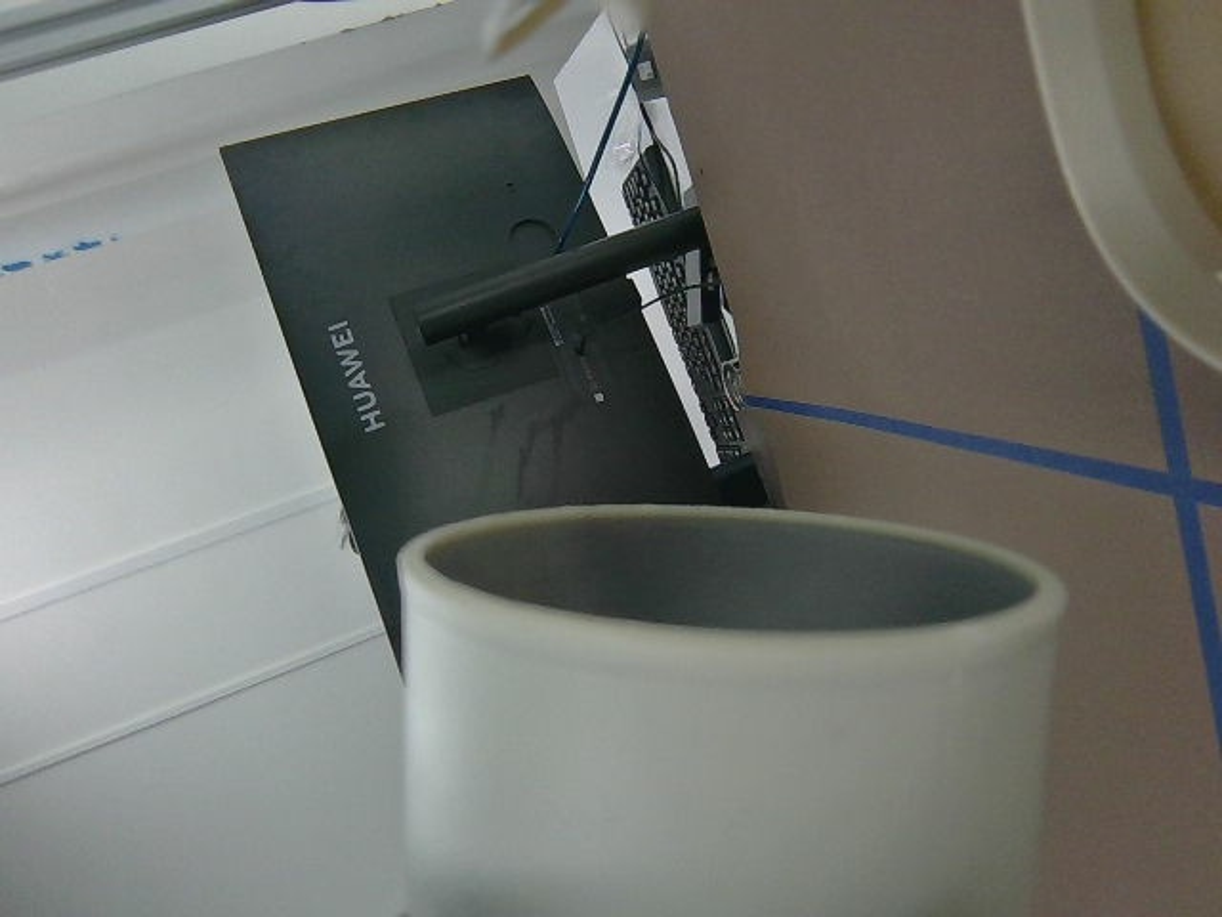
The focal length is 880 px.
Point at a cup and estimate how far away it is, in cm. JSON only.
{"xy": [684, 711], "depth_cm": 9.5}
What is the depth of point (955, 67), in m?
0.368
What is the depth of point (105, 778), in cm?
241.4
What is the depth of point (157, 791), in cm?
245.2
